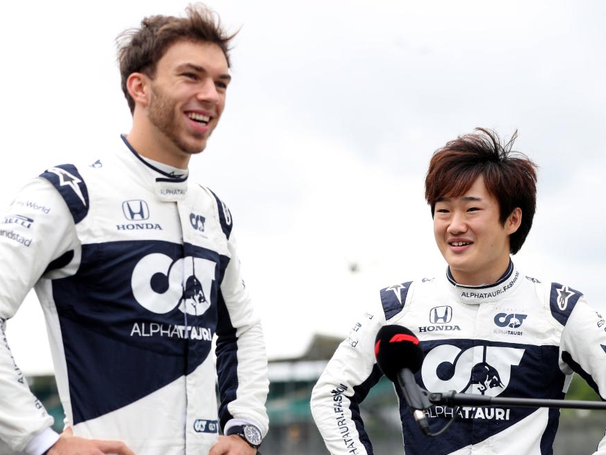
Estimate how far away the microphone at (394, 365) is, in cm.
272.3
